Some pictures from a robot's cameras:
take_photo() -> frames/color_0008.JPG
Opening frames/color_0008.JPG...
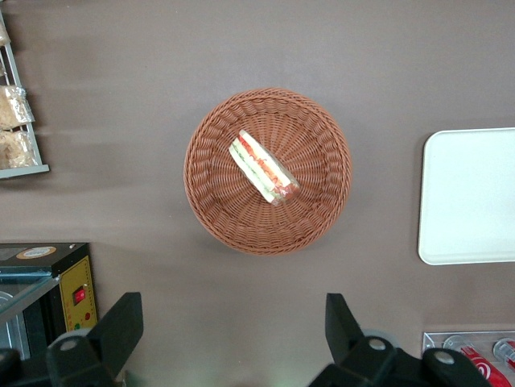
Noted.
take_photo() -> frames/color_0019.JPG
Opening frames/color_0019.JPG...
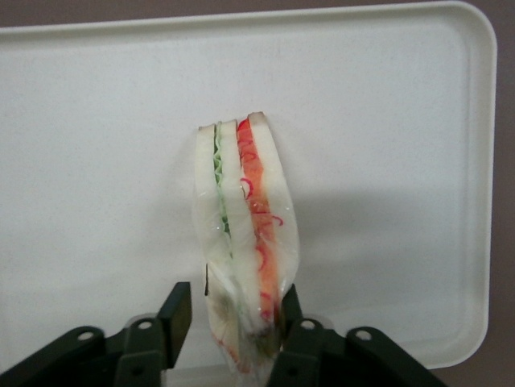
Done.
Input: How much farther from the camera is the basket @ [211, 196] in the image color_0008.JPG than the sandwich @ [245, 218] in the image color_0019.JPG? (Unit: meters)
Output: 0.441 meters
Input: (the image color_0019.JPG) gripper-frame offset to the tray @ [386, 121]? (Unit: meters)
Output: Right by 0.102 meters; up by 0.095 meters; forward by 0.072 meters
